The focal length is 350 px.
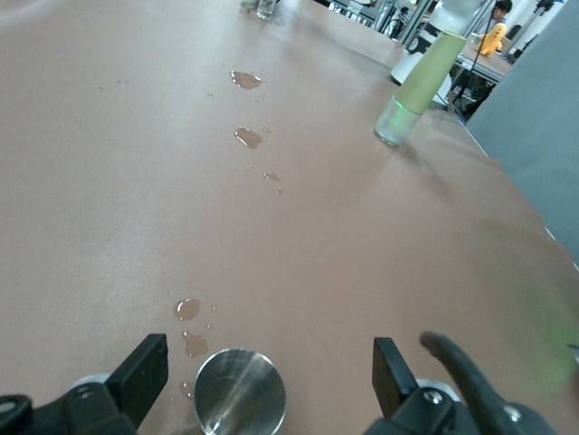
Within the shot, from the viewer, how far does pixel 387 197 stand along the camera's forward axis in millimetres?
609

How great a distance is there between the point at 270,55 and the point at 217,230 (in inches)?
24.68

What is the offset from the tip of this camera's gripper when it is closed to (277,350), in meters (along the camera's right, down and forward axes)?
(-0.004, 0.058, 0.163)

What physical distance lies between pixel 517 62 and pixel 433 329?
1922 mm

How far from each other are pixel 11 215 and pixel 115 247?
9.2 cm

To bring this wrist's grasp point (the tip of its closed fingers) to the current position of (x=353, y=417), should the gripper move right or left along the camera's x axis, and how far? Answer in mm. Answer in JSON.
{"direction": "right", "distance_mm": 65}

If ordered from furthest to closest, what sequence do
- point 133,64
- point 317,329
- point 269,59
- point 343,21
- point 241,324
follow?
point 343,21 > point 269,59 > point 133,64 > point 317,329 > point 241,324

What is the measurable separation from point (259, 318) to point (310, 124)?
0.450 meters

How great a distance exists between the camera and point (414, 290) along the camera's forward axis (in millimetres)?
465

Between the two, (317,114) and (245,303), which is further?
(317,114)

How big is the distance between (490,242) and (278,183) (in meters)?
0.420

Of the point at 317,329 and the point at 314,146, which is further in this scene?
the point at 314,146

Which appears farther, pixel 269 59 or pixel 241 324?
pixel 269 59

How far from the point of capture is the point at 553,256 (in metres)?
0.704

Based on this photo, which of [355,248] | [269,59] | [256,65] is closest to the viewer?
[355,248]

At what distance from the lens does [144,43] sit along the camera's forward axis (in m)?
0.645

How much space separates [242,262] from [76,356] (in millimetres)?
173

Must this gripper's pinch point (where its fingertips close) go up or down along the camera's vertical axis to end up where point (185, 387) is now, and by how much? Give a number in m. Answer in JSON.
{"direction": "down", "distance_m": 0.068}

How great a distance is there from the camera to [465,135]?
41.66 inches

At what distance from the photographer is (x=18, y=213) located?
31.8cm

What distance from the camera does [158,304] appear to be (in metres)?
0.313

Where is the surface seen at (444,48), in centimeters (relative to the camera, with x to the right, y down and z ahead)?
(28.5, -32.3, 65.0)

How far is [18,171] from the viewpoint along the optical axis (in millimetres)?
348

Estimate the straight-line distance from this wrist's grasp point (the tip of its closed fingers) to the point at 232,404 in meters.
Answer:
0.049

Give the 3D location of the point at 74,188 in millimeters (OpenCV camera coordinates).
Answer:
(-226, -34, 362)

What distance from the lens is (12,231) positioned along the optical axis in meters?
0.304

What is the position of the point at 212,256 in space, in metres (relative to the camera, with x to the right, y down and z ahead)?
(-0.085, 0.038, 0.372)
